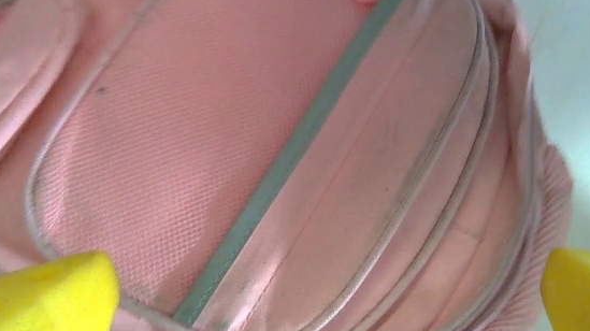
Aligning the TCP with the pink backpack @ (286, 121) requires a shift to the left.
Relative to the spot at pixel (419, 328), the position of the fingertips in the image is higher.
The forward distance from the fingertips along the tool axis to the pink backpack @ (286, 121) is 9.7 cm.
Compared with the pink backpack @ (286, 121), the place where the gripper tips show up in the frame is lower.
